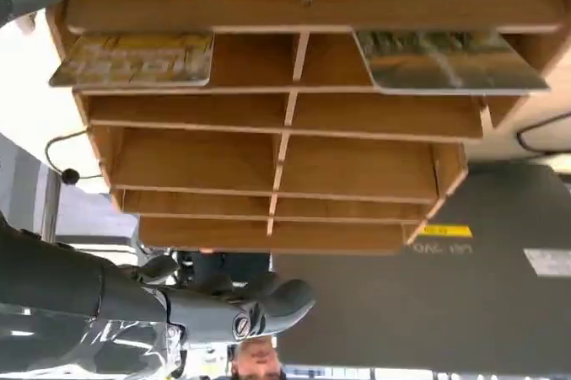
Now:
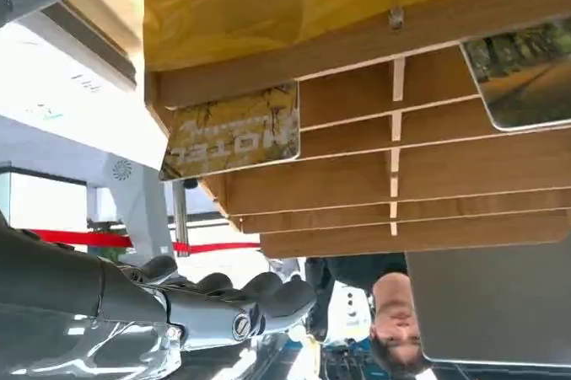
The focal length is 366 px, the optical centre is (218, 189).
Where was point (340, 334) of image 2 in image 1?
[196, 371]
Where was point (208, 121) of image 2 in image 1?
[116, 47]
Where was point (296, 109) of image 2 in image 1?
[209, 50]
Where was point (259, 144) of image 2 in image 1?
[168, 69]
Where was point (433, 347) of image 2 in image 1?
[286, 351]
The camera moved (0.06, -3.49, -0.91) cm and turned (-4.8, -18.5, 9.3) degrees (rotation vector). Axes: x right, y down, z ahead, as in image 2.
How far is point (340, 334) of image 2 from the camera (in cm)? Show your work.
Match in image 1: (196, 371)
Lens distortion: small
Corrected for the turn = (196, 371) rotated by (4.8, 18.5, -9.3) degrees = (343, 333)
Shift in x = 343 - 340 = 3 px, too small to triangulate
Depth by eye: about 213.4 cm
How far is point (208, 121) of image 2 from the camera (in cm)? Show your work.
Match in image 1: (116, 47)
Lens distortion: small
Corrected for the turn = (116, 47) rotated by (4.8, 18.5, -9.3) degrees = (211, 27)
Shift in y = 27 - 121 = -94 px
Pixels from centre = 27 - 189 = -162 px
Depth = (focal length * move down - pixels from centre * move ahead) / shift = (366 * (-3.49) - (-162) * (-0.91)) / (-94) = (-1277.34 - 147.42) / (-94) = -1424.76 / (-94) = 15.2 cm
